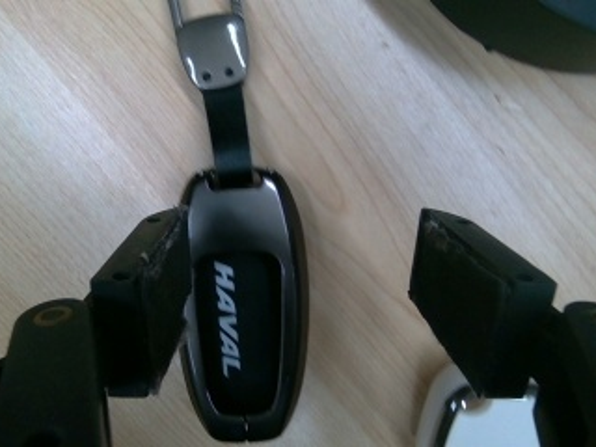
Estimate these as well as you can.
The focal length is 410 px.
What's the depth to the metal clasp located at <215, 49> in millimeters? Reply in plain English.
Roughly 114 millimeters from the viewpoint.

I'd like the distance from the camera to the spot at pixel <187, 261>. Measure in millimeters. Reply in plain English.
That's 108 millimeters.

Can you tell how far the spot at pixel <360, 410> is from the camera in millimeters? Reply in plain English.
145 millimeters, roughly.

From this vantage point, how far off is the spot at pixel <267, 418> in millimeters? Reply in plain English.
That's 125 millimeters.

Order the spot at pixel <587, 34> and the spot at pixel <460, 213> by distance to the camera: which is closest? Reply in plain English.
Going with the spot at pixel <587, 34>.

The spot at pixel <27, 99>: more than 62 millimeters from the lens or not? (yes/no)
Yes

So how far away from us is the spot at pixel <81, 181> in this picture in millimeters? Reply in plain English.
Estimated at 125 millimeters.

